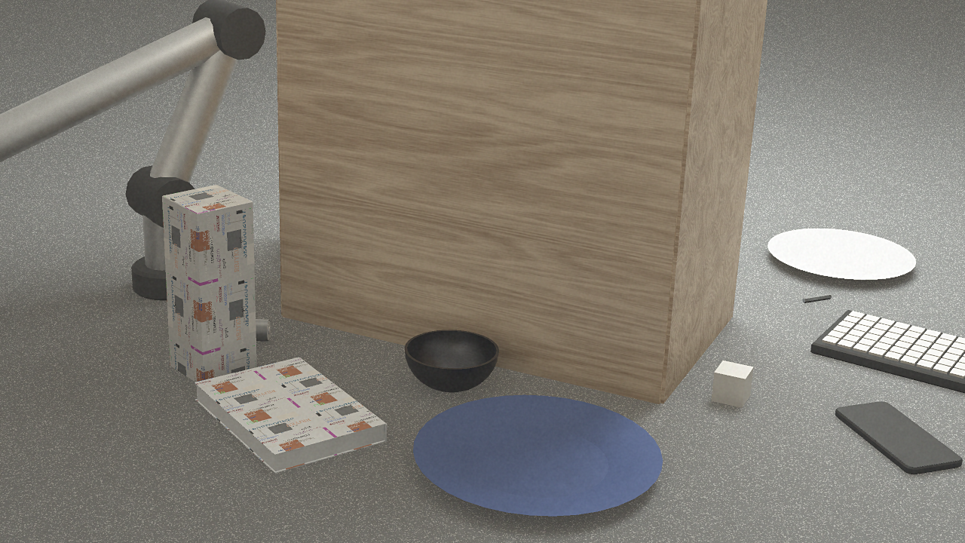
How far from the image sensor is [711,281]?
1.652 meters

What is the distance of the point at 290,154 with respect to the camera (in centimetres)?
165.8

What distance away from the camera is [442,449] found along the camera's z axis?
55.83 inches

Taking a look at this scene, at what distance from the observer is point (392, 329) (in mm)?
1675

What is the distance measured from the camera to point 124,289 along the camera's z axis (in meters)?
1.802

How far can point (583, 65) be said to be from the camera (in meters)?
1.464

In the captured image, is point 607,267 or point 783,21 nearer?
point 607,267

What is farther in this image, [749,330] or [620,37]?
[749,330]

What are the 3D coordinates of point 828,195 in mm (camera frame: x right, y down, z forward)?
(557, -122, 2276)

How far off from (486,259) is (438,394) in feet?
0.529

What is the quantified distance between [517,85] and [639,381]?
35.0 centimetres

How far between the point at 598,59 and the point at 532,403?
370 millimetres

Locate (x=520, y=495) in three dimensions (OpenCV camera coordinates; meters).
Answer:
(0.036, 0.215, 1.352)

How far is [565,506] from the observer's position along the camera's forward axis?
1320 millimetres

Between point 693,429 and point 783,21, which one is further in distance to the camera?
point 783,21

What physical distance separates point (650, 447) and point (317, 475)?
0.336 m

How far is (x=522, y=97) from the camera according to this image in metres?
1.506

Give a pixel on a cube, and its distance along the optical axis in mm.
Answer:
[732, 384], 1549 mm
